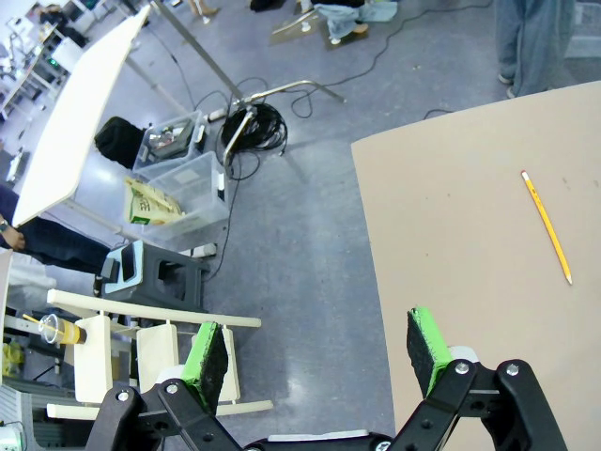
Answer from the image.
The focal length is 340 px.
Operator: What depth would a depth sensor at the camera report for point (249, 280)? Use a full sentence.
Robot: The distance from the camera to point (249, 280) is 5.5 feet.
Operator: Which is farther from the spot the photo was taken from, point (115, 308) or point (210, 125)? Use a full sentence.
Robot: Between point (115, 308) and point (210, 125), the greater distance from the camera belongs to point (210, 125).
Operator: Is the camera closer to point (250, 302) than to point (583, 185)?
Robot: No
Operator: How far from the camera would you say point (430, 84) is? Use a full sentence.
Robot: The image puts point (430, 84) at a depth of 5.2 feet.
